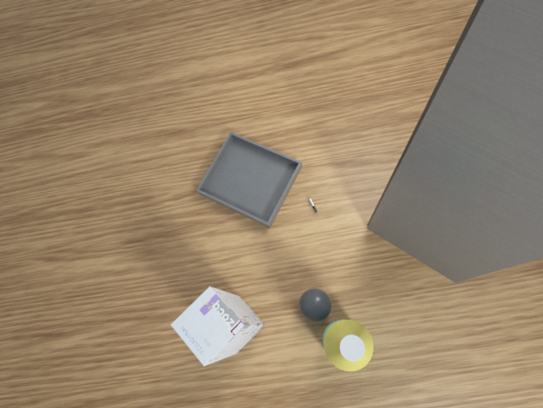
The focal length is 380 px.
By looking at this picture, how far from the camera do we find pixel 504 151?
299 millimetres

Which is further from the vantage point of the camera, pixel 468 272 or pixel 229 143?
pixel 229 143

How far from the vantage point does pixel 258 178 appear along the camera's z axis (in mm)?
764

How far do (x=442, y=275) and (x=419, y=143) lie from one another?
39.4 cm

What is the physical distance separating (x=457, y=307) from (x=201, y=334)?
443 millimetres

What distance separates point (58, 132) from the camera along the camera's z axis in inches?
33.85

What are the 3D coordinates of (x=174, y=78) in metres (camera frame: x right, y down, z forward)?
(-0.224, -0.288, 0.866)

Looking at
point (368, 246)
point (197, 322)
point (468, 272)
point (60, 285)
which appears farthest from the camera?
point (60, 285)

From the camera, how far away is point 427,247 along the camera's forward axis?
59.6 cm

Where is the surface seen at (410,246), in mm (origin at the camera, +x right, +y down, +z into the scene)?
(238, 72, 641)

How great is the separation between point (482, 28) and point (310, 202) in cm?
52.3

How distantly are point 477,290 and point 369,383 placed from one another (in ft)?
0.807

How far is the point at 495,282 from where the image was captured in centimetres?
65.6

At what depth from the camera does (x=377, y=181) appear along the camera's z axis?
2.414 feet

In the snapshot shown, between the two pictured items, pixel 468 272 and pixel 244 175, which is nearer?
pixel 468 272

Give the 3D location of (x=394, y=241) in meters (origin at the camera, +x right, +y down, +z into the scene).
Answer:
(0.219, 0.066, 0.673)

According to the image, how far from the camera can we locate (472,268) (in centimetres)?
55.6

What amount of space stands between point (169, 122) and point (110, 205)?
218mm

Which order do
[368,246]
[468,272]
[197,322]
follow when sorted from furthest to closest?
[368,246] > [468,272] > [197,322]

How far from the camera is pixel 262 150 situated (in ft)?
2.545

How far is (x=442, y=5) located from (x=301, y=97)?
1.254 ft

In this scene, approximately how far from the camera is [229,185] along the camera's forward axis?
0.767 metres
